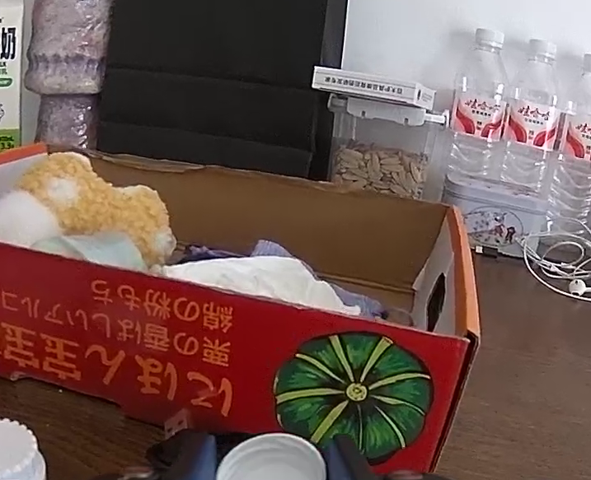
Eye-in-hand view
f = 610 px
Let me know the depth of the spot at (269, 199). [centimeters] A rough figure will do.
45
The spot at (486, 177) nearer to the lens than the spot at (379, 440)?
No.
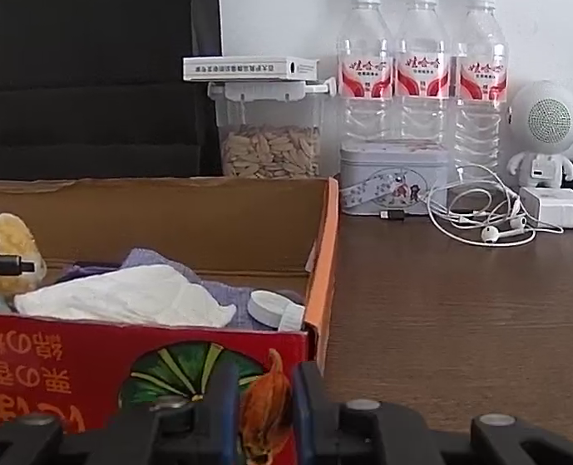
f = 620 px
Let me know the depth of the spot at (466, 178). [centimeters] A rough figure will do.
63
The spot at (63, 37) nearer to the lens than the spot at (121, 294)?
No.
